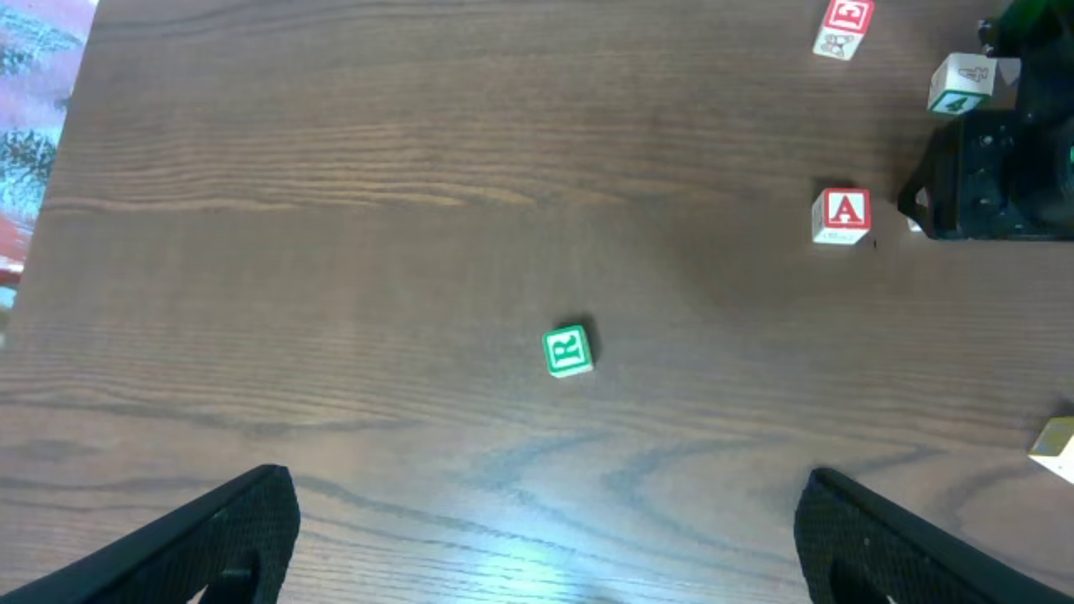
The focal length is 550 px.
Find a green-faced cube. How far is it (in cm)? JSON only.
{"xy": [568, 358], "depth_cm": 38.6}
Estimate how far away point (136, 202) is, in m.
0.53
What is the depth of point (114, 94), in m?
0.56
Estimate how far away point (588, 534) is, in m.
0.39
